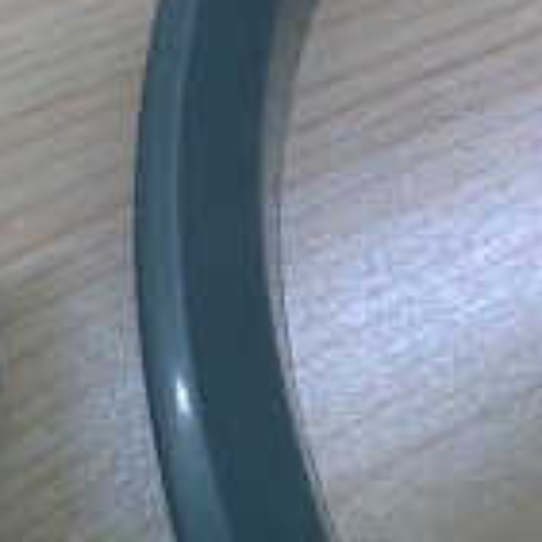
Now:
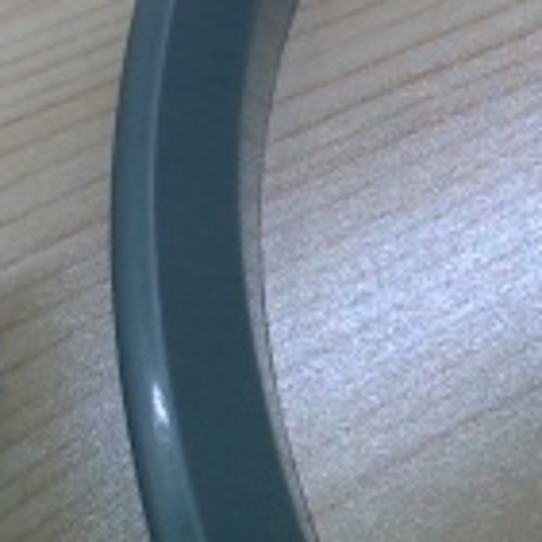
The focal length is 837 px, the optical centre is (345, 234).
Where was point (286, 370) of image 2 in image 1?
[299, 362]
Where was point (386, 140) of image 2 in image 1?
[401, 135]
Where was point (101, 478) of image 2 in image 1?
[114, 466]
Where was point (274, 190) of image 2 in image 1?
[290, 182]
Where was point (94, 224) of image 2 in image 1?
[110, 214]
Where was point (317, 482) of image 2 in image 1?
[327, 474]
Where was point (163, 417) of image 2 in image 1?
[184, 400]
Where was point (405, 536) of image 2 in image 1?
[415, 528]
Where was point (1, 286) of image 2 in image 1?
[17, 274]
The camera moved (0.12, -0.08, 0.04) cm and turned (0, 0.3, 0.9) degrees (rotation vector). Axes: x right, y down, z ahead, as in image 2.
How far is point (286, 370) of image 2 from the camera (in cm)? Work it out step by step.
In image 1: (299, 362)
Lens distortion: small
Without the rotation = (299, 362) rotated by (0, -0.3, -0.9) degrees = (297, 363)
Parallax in x = 297 - 286 = 11 px
Pixels from centre = 297 - 345 = -48 px
Depth = (focal length * move right - pixels from centre * move ahead) / parallax = (837 * 0.12 - (-48) * 0.04) / 11 = (100.44 - (-1.92)) / 11 = 102.36 / 11 = 9.3 cm
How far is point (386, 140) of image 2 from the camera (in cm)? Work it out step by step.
In image 1: (401, 135)
Lens distortion: small
Without the rotation = (401, 135) rotated by (0, -0.3, -0.9) degrees = (395, 134)
Parallax in x = 395 - 386 = 9 px, too small to triangulate
Depth by eye: about 10.8 cm
